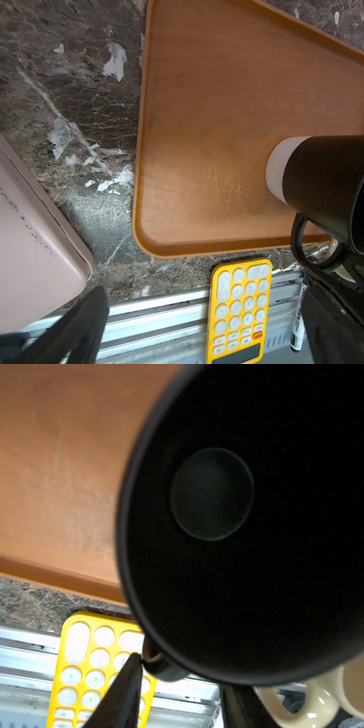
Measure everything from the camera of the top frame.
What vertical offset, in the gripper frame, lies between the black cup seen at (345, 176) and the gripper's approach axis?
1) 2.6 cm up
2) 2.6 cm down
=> 1
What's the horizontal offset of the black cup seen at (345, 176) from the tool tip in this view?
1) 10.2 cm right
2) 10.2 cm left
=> 1
